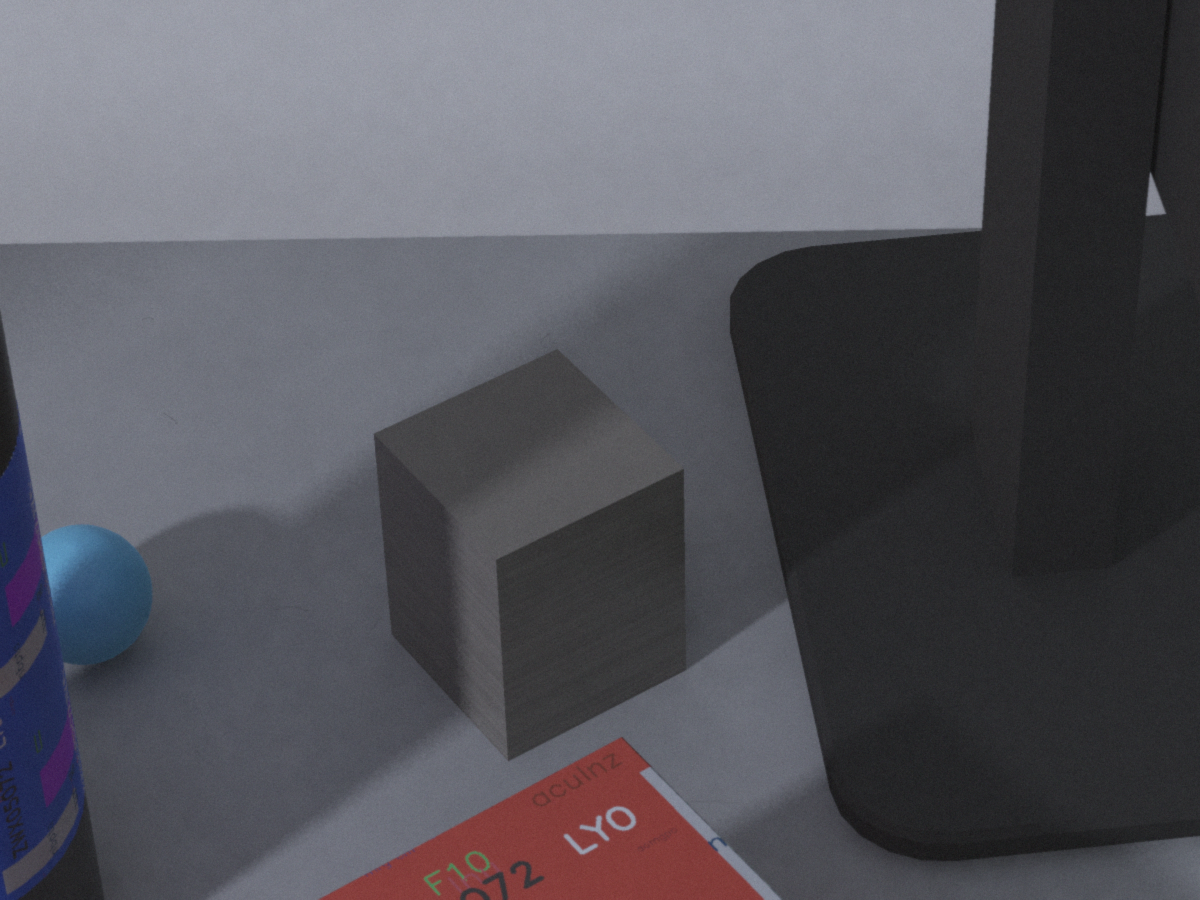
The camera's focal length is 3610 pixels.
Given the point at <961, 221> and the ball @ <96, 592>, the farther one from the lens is the point at <961, 221>.
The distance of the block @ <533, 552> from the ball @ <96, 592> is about 0.12 m.
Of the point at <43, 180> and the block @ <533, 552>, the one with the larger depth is the point at <43, 180>.
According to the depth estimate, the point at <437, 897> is 0.75 m from the camera.
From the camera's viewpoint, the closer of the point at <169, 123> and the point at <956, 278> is the point at <956, 278>.
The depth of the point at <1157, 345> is 0.96 m.
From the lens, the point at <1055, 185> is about 0.81 m away.
